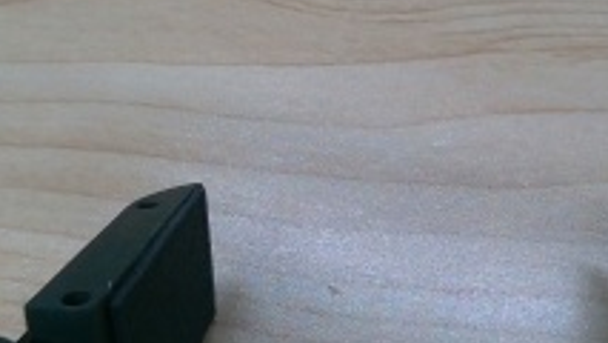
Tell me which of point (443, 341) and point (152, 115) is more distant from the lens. Point (152, 115).
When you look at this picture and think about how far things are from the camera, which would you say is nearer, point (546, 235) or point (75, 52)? Point (546, 235).
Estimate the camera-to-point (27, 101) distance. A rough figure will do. Around 0.13 meters.
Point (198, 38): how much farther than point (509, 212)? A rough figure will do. Around 0.03 meters.
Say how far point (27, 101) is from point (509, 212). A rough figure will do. Around 0.10 meters.
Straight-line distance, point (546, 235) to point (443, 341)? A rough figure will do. Around 0.03 meters.
